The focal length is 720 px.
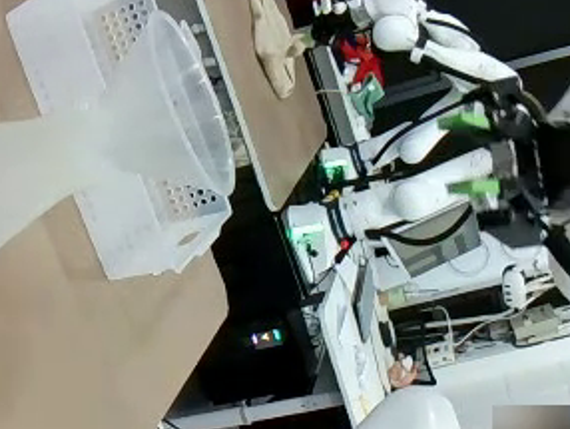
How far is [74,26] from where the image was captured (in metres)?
0.591

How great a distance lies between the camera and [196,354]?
2.635ft

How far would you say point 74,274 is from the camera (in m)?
0.606

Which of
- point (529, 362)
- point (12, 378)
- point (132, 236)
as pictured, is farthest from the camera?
point (529, 362)

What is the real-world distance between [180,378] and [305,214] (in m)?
1.221

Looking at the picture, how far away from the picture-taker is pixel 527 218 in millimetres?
534

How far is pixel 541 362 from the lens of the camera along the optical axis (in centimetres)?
425.3

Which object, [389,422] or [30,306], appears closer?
[30,306]

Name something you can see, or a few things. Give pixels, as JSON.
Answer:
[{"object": "frosted conical flask", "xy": [24, 180]}]

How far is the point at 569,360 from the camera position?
416.4cm

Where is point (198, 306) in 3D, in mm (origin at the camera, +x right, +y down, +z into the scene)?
(-102, 108, 844)

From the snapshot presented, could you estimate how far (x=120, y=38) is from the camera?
63.8 cm

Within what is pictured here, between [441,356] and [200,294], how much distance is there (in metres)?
3.977

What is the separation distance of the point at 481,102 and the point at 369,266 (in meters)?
2.116

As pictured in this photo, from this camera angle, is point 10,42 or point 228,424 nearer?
point 10,42

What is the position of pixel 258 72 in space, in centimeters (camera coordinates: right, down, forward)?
(-7.2, -39.0, 196.1)

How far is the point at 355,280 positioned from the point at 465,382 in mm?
2343

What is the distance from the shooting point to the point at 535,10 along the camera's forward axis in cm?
411.7
